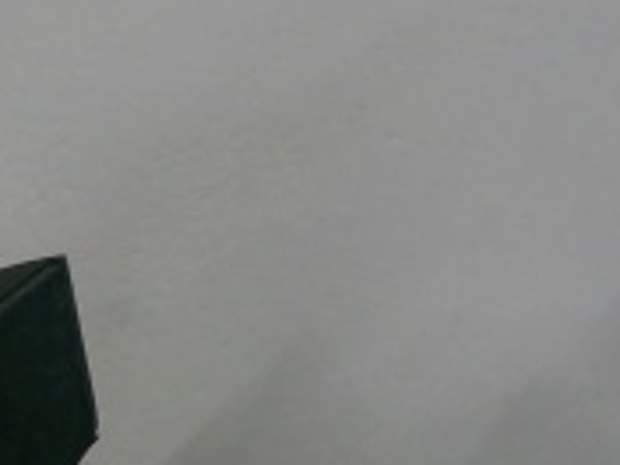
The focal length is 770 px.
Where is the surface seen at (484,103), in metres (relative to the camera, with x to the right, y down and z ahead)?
(0.035, -0.025, 0.150)

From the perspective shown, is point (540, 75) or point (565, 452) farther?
point (540, 75)

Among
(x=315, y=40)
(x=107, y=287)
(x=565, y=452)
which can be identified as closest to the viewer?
(x=565, y=452)

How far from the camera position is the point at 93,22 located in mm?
170

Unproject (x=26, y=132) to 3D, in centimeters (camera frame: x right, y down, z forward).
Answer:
(-5.4, -1.9, 15.9)

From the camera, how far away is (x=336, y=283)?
0.136 meters

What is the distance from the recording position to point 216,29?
166 millimetres

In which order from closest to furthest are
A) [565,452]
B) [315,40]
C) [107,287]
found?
[565,452] < [107,287] < [315,40]

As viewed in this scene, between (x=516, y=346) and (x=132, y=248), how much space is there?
71 mm

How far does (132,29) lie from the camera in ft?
0.552

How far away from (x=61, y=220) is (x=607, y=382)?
102mm

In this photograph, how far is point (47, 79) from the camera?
0.164 meters

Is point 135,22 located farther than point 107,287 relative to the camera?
Yes

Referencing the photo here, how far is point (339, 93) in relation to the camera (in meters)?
0.155

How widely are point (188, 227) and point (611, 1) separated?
0.326 feet

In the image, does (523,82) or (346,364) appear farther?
(523,82)

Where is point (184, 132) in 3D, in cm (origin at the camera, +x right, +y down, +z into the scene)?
(-2.3, -1.9, 15.5)

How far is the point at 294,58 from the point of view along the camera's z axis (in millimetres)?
160

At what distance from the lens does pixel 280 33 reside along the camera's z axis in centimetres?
16.4

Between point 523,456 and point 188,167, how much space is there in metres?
0.081

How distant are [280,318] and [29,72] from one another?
7.6cm

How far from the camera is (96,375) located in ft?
0.437

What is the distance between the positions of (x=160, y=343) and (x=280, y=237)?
0.028m
